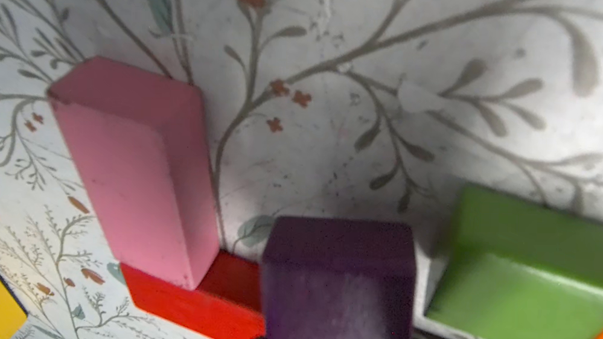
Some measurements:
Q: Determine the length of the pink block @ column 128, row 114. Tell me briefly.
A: Estimated 62 mm.
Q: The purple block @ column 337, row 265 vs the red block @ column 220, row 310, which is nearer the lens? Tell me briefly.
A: The purple block, by the look of it.
